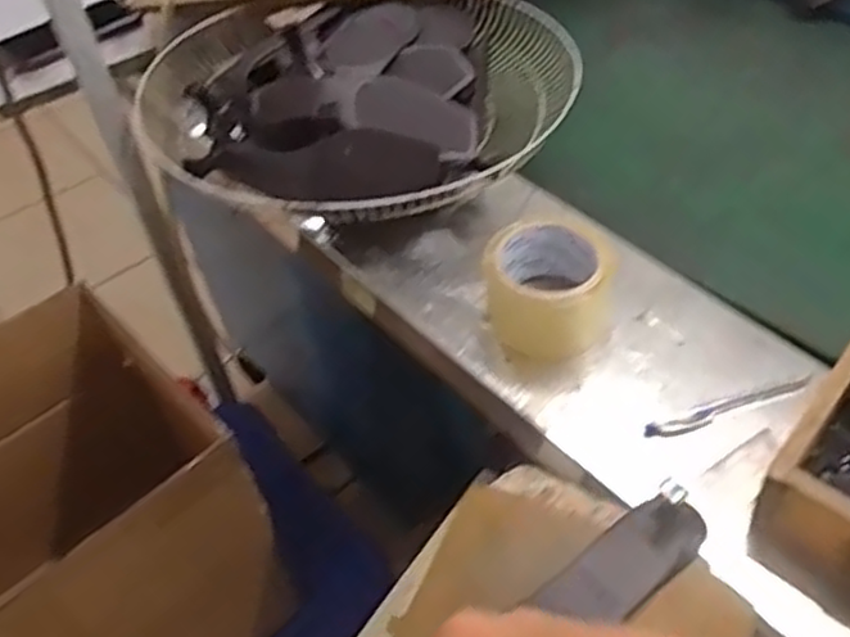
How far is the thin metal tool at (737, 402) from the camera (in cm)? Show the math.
Edges: (644, 436), (811, 380)
Actual span parallel to the image plane ~ 12.9 cm
Span in pixels = sqrt((811 - 644)**2 + (436 - 380)**2) = 176 px
Focal length ~ 820 px
Depth = focal length * actual span / span in pixels = 820 * 12.9 / 176 = 60.1 cm
